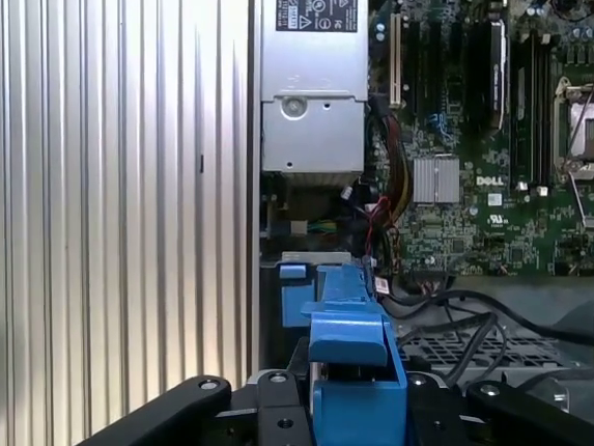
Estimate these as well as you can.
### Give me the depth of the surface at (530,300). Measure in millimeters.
I'd estimate 410 mm.

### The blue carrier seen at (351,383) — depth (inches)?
Roughly 4.1 in.

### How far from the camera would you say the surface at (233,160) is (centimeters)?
I'd estimate 41.1 cm.

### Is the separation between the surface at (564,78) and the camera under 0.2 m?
No

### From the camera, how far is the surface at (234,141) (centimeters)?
It's about 41.1 cm away.

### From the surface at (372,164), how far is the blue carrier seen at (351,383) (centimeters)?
31.1 cm

